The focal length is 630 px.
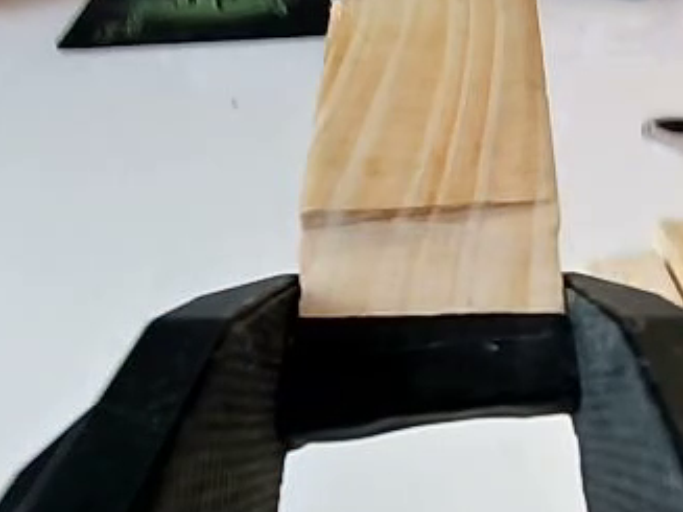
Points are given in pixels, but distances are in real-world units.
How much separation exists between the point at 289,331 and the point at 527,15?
0.244 feet

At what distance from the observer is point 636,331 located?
6.9cm

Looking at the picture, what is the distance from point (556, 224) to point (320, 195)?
0.038m

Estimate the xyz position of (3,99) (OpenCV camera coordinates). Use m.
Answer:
(-0.240, -0.113, 0.489)

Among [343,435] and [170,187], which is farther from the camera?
[170,187]

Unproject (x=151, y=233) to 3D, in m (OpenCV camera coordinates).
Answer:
(-0.095, -0.012, 0.336)

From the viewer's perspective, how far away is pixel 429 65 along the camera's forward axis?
0.113 metres

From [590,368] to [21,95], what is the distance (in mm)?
509

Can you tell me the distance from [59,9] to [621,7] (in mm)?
568

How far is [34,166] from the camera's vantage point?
15.83 inches

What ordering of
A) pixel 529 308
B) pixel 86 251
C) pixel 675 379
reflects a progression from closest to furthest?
1. pixel 675 379
2. pixel 529 308
3. pixel 86 251

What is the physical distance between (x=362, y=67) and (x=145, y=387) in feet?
0.230

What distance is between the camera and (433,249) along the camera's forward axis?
9.8 centimetres

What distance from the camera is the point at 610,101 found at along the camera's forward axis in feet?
1.429

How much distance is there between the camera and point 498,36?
0.375 feet

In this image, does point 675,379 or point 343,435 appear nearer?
point 675,379

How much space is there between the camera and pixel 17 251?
32.9 cm

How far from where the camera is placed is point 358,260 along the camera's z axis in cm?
9.9

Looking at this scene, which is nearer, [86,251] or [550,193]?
[550,193]

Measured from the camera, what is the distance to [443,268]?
3.80 inches

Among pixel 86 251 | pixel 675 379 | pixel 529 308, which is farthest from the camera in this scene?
pixel 86 251

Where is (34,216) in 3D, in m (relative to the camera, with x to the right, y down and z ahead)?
(-0.159, -0.021, 0.356)
